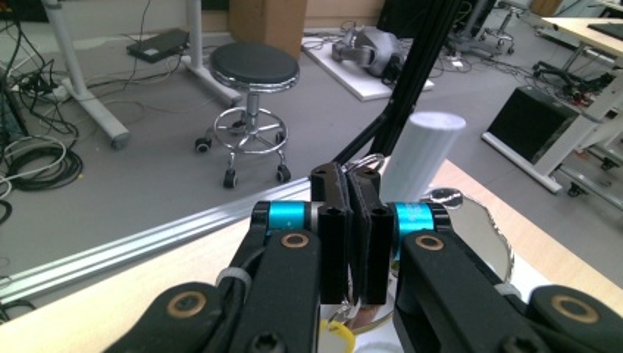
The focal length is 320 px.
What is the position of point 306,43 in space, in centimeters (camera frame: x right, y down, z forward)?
(-2.9, -98.7, 237.9)

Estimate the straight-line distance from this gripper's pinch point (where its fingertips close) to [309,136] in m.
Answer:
1.512

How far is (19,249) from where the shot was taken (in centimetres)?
94.1

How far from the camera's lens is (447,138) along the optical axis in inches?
4.55

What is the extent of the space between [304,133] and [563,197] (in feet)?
4.559

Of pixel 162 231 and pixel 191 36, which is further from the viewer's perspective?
pixel 191 36

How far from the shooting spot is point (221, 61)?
106.2 centimetres

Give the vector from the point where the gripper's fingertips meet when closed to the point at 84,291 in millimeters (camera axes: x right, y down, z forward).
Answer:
(-231, 107, 196)

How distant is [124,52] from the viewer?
1.850 metres

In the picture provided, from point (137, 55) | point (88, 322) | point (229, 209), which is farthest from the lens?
point (137, 55)

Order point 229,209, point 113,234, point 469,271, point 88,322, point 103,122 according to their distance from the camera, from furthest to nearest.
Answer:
point 103,122 > point 229,209 > point 113,234 > point 88,322 > point 469,271

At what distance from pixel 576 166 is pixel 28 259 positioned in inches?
102.81

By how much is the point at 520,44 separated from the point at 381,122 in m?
3.442

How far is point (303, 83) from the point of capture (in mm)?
1995

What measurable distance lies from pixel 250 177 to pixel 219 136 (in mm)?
261

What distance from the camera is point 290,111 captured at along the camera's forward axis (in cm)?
174.6

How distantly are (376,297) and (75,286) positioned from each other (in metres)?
1.111

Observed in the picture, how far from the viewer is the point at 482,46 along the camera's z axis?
3103 mm

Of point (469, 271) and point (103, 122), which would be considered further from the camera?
point (103, 122)

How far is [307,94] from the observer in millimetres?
1906

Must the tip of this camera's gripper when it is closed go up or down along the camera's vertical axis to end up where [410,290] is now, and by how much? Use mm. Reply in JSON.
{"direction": "down", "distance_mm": 19}

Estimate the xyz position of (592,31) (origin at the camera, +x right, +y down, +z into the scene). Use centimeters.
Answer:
(132.5, -67.3, 148.4)

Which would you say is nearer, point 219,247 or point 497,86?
point 219,247

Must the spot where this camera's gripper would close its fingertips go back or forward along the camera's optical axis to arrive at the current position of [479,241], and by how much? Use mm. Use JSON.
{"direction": "forward", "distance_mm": 220}

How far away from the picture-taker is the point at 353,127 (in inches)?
68.93

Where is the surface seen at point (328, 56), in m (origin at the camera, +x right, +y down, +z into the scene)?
(0.130, -0.849, 2.277)

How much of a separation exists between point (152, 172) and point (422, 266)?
4.425ft
